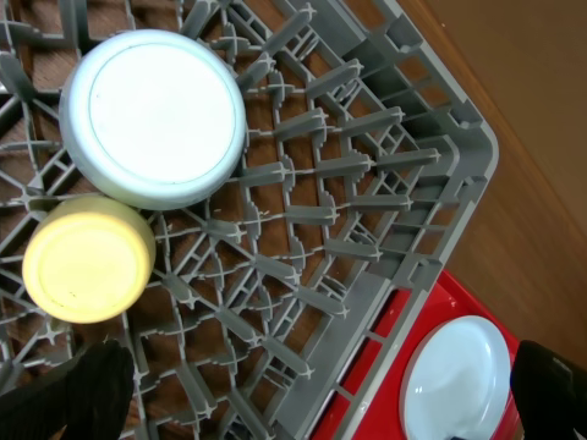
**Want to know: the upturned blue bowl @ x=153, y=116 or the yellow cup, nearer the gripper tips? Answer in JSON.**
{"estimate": "yellow cup"}

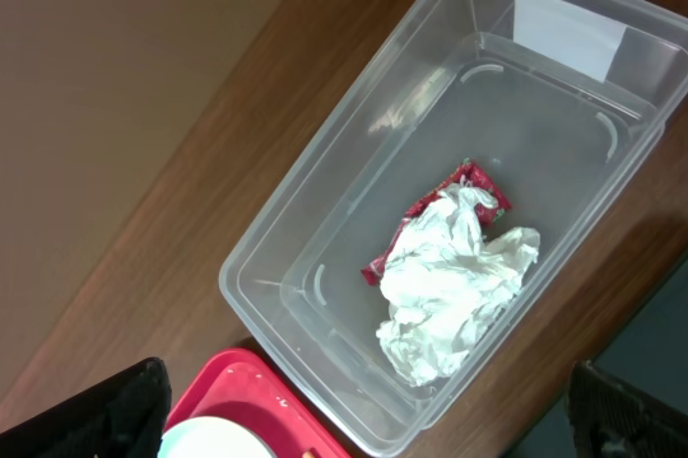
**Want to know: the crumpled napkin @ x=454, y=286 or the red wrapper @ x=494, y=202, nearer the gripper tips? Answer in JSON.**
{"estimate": "crumpled napkin"}

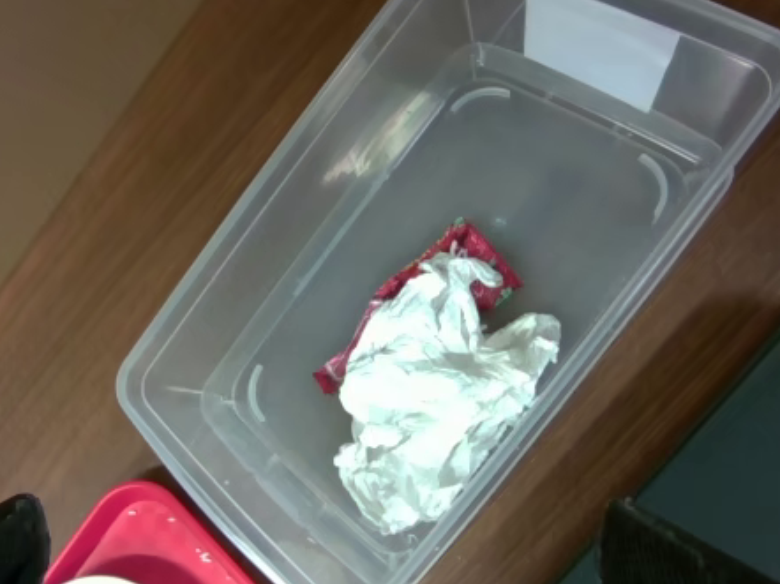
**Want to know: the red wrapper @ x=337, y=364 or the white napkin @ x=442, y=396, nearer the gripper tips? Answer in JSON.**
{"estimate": "white napkin"}

